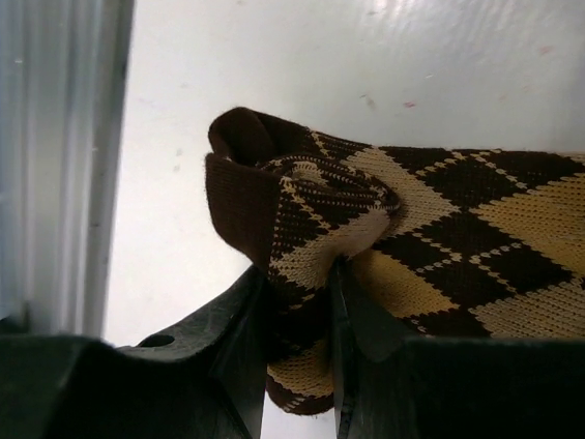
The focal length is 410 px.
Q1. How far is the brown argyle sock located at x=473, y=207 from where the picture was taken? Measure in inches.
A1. Estimated at 4.9in.

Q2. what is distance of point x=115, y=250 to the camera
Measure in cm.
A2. Its depth is about 22.0cm.

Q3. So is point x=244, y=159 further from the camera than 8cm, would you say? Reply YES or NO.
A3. YES.

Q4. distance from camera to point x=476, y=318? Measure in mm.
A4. I'd say 127mm.

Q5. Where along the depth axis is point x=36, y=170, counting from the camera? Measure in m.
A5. Somewhere near 0.224m.

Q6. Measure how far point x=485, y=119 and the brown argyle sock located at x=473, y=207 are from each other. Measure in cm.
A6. About 3.1cm apart.

